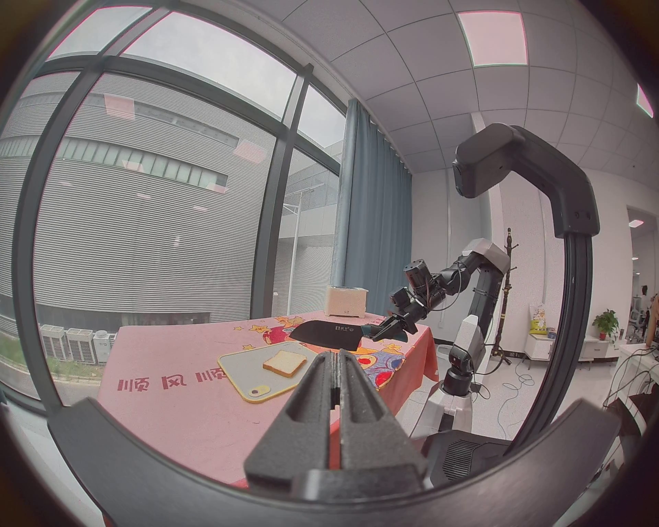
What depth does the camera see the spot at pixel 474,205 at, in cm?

228

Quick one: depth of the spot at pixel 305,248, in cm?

148

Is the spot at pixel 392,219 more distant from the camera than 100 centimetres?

yes

